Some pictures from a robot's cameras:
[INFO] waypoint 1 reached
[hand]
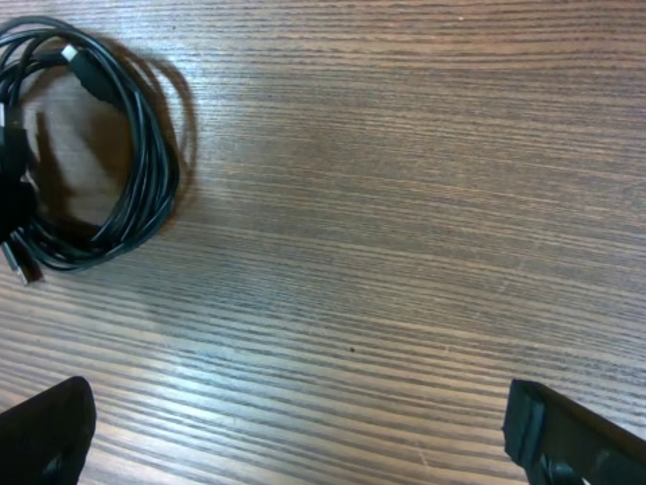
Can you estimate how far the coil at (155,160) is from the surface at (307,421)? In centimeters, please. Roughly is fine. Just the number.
16
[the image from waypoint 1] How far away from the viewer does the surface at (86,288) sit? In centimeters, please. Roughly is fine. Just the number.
26
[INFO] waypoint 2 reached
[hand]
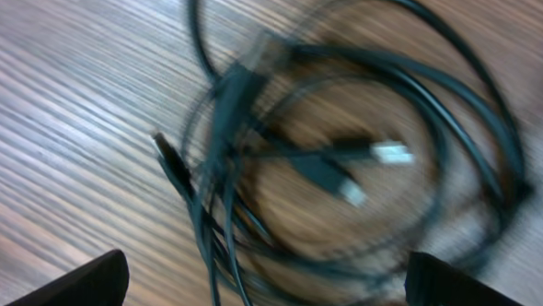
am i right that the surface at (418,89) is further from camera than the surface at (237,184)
No
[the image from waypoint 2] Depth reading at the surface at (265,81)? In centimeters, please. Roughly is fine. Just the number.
12
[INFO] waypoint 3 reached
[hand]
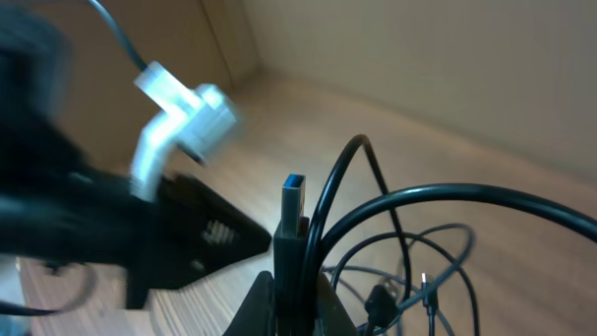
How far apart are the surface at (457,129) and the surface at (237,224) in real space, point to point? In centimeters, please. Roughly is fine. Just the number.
55
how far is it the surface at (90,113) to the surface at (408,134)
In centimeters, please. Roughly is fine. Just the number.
73
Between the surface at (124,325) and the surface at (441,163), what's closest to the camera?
surface at (124,325)
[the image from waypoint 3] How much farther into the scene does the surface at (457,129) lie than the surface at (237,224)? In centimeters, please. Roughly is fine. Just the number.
41
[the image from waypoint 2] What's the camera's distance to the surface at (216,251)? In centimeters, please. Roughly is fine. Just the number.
15
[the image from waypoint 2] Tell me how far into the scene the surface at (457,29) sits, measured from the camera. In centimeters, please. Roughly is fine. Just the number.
10
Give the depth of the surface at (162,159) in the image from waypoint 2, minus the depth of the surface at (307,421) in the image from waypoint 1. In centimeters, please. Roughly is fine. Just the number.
-10
